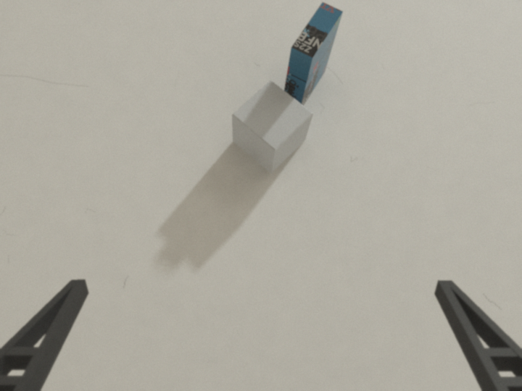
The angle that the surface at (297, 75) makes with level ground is 90 deg.
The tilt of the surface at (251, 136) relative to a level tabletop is 89 deg.
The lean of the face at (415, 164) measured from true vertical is 90 deg.
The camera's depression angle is 69 deg.
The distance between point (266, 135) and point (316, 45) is 5.0cm.
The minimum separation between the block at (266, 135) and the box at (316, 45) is 0.8cm.
